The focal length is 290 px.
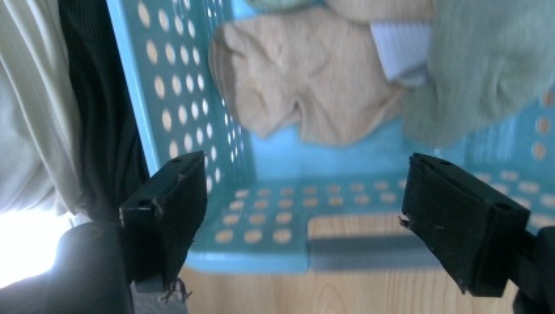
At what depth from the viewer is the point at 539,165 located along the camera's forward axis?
6.50 inches

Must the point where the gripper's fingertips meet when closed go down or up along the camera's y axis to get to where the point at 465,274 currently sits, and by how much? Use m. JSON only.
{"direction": "down", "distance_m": 0.023}

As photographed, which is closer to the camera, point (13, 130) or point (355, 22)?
point (355, 22)

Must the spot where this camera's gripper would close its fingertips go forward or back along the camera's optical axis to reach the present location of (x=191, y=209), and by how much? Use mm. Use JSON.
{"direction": "back", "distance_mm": 25}

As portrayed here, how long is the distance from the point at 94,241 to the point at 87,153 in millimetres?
225

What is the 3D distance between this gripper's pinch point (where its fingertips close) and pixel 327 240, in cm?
4.7

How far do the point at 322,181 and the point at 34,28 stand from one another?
0.712 feet

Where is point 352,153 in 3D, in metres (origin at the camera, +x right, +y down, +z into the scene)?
(0.052, -0.002, 0.194)

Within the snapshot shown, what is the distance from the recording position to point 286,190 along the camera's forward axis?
0.19 m

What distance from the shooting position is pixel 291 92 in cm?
17.9

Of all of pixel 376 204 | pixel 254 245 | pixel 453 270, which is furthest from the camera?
pixel 376 204

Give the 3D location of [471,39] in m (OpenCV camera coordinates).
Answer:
(0.083, -0.050, 0.121)

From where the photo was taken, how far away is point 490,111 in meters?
0.15

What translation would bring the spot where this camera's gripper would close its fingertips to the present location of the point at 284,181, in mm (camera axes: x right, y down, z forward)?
(-3, 11, 89)

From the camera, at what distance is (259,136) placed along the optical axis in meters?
0.20

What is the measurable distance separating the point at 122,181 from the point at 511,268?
29.3cm

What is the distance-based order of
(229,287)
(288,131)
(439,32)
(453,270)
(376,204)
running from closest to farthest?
1. (453,270)
2. (439,32)
3. (376,204)
4. (288,131)
5. (229,287)

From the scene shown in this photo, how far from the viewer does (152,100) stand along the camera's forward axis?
0.400 feet

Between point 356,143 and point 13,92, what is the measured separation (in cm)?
23.4

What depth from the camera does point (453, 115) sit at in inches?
5.56

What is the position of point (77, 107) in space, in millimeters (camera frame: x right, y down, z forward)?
(-162, -40, 229)

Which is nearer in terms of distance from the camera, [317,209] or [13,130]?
[317,209]

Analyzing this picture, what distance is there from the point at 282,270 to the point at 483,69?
0.451ft

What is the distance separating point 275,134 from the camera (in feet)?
0.64

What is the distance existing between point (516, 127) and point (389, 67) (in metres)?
0.10

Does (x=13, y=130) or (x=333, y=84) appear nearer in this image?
(x=333, y=84)

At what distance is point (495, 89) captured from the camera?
0.467 feet
